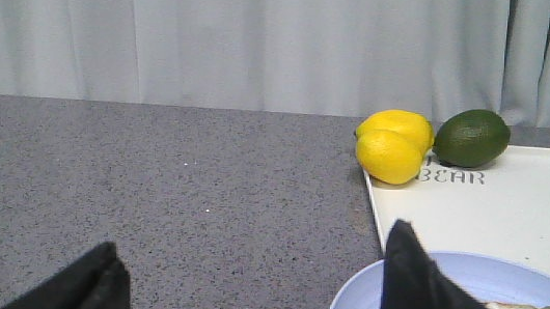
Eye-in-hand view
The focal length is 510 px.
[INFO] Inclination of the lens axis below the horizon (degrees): 27
